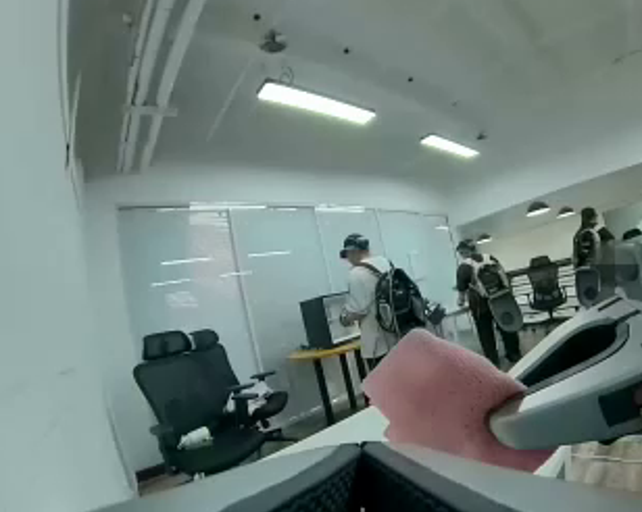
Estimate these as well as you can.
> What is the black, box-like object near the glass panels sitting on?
It's on a small table with a yellowish wood top and dark legs.
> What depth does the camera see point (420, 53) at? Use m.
That's 3.25 m.
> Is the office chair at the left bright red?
No, that chair is black.
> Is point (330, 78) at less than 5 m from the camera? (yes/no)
Yes.
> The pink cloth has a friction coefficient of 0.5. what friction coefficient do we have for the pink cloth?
0.5
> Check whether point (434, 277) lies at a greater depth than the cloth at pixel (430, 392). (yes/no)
Yes.
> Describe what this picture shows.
A gripper holds a pink cloth in a bright office with black chairs, frosted glass panels and people wearing backpacks and dark caps.
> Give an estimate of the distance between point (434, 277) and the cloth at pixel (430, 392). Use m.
Somewhere around 5.28 m.
